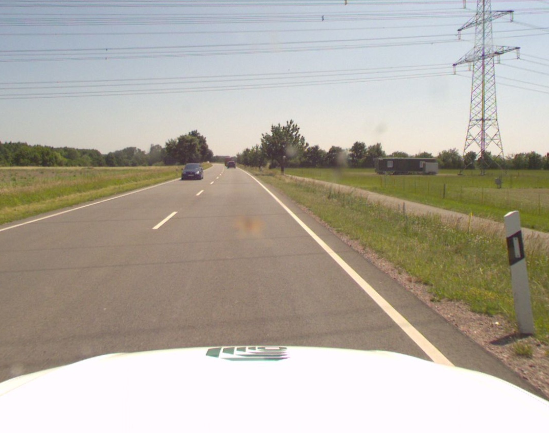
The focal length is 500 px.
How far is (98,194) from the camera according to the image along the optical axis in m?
22.8

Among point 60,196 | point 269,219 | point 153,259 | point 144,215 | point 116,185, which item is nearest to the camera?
point 153,259

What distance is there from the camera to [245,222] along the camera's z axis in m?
12.7

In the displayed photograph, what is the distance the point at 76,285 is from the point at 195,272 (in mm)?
1572

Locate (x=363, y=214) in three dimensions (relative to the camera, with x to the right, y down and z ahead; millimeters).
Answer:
(2552, -96, 14805)

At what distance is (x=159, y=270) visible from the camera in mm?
7113

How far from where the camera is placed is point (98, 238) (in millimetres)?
9946

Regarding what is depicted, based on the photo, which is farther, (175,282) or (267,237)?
(267,237)

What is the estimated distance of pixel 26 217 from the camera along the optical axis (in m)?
14.1

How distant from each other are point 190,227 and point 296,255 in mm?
4374

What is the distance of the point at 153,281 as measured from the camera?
6.45 meters

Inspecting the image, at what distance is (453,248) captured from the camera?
9273 millimetres

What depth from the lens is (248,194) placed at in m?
23.5

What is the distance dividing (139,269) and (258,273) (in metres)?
1.76

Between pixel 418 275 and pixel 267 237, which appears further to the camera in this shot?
pixel 267 237

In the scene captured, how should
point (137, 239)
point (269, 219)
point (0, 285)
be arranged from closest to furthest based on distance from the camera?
point (0, 285) → point (137, 239) → point (269, 219)

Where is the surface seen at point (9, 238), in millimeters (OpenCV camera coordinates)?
(-5525, 452, 10058)

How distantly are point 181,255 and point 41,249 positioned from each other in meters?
2.72

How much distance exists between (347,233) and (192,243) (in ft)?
11.1

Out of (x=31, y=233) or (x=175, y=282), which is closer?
(x=175, y=282)

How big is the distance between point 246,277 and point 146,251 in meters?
2.69

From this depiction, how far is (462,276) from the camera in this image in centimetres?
685

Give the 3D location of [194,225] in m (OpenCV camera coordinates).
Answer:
(-1.99, 0.20, 12.06)
